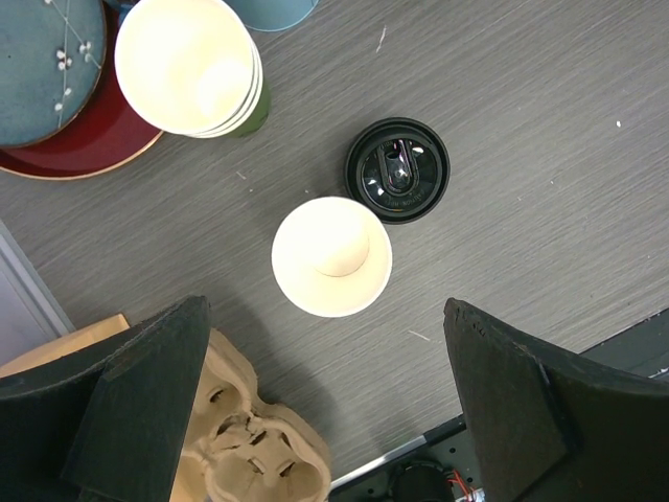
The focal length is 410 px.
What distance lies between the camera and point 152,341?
0.101m

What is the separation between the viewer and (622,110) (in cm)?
38.8

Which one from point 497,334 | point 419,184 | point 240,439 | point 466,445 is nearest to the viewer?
point 497,334

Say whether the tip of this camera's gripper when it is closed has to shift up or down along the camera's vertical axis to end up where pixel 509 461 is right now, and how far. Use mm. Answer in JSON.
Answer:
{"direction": "down", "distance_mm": 31}

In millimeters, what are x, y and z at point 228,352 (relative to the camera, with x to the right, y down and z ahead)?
(-99, 92, 379)

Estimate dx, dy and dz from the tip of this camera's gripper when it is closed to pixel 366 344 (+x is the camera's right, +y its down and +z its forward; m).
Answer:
(0.036, 0.077, 0.281)

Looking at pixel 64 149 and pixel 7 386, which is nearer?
pixel 7 386

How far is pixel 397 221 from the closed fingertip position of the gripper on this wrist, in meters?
0.214

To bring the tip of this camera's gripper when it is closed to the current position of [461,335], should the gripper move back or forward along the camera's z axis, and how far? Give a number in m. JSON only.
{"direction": "back", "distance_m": 0.020}

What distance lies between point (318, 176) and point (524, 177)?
0.663 feet

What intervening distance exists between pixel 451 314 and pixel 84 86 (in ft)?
1.304

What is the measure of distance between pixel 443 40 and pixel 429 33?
15 mm

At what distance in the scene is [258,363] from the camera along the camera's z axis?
0.438 m

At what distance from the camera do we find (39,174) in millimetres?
395

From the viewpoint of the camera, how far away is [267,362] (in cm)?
43.7

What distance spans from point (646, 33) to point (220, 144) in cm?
41.5

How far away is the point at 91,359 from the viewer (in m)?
0.087

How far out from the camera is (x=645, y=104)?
0.386 m

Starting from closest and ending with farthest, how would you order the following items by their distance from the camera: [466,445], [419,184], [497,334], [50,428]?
1. [50,428]
2. [497,334]
3. [419,184]
4. [466,445]

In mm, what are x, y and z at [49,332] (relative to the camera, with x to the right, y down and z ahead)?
(-320, 88, 454)

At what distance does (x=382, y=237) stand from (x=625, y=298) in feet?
0.953

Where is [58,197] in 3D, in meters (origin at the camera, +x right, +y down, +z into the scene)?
(-0.285, -0.058, 0.418)

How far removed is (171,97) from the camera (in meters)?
0.299

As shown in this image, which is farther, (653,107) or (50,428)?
(653,107)

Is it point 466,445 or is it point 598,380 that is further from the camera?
point 466,445

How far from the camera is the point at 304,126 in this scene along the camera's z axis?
1.313 ft

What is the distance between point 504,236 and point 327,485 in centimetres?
29.3
